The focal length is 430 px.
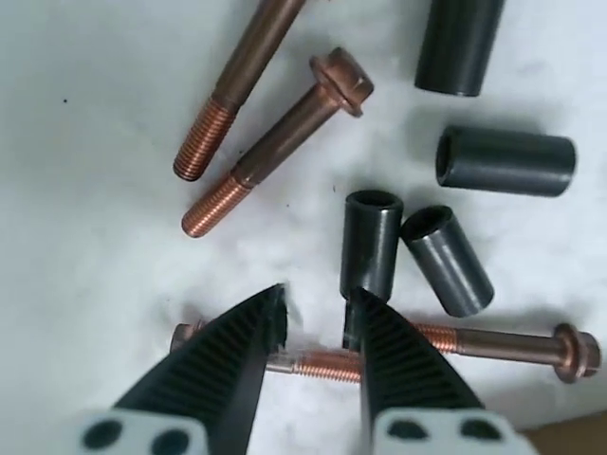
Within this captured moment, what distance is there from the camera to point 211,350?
101 millimetres

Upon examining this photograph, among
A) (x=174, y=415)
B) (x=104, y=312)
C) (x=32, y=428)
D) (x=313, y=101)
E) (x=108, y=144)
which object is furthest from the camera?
(x=32, y=428)

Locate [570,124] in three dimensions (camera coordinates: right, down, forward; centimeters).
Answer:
(7.7, -3.1, 12.7)

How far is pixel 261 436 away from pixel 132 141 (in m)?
0.137

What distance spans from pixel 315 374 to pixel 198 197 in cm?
7.7

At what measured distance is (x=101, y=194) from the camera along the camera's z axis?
0.143 m

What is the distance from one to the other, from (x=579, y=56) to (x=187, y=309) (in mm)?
151

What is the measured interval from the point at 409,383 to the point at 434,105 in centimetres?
7.8

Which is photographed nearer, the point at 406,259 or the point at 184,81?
the point at 184,81

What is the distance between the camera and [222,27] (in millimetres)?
118

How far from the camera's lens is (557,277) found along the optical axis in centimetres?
15.0

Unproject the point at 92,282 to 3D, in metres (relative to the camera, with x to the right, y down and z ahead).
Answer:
(-0.081, 0.020, 0.159)

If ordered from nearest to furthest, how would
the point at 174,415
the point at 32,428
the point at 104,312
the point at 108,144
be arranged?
1. the point at 174,415
2. the point at 108,144
3. the point at 104,312
4. the point at 32,428

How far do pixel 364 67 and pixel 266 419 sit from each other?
14.9 centimetres

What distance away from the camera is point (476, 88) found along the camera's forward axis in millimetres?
110

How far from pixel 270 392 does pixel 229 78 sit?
0.127 meters

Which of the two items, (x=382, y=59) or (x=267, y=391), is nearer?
(x=382, y=59)

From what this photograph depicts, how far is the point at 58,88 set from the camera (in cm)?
12.8

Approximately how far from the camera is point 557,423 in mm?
172

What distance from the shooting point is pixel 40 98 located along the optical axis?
13.0cm

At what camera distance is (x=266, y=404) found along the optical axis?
18.3 centimetres

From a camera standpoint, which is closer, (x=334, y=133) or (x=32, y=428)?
(x=334, y=133)

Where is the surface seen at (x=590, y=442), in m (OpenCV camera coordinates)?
(0.105, 0.080, 0.160)
